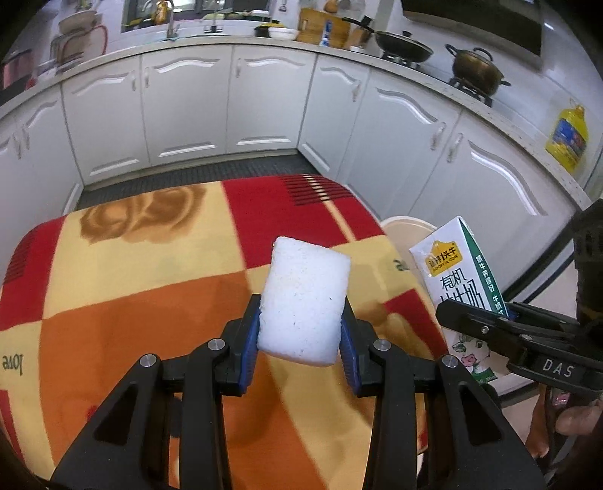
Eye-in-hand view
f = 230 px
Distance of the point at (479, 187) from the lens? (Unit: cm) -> 50.4
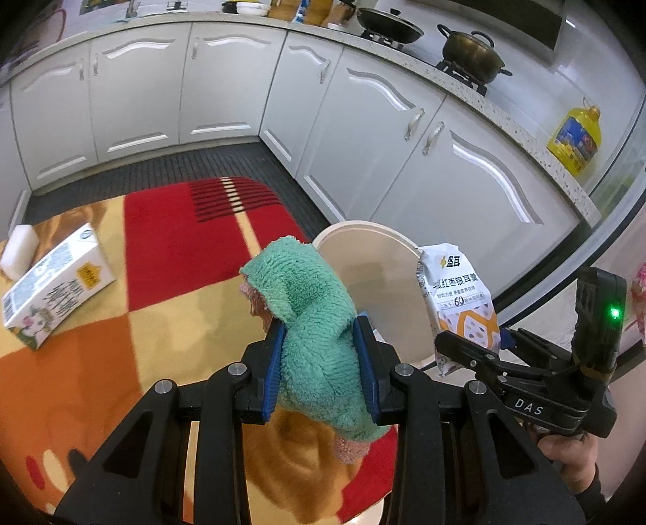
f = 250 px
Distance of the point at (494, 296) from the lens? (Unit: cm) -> 52.4
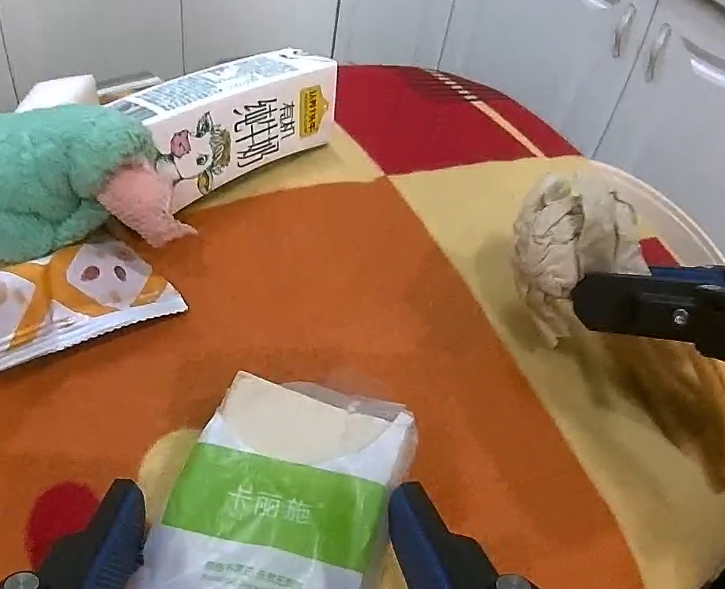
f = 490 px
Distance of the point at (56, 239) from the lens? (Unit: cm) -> 13.6
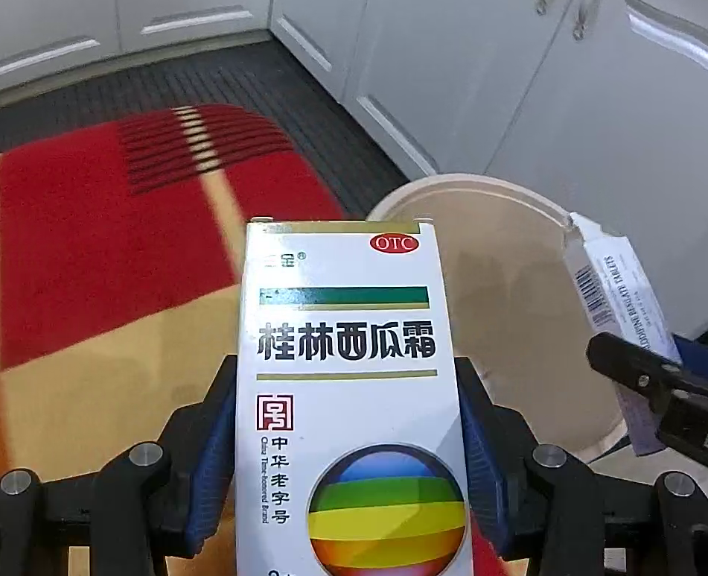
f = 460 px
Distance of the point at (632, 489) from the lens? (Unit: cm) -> 7.1
